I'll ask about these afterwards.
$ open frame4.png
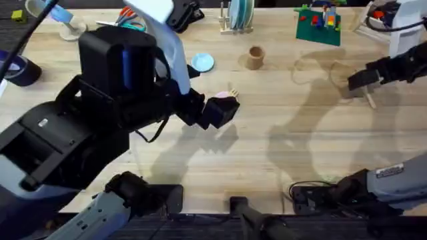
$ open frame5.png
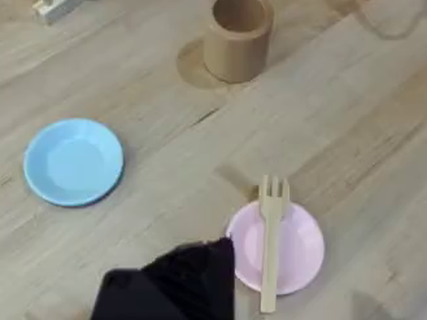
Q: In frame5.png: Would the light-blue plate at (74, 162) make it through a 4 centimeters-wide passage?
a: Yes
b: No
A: b
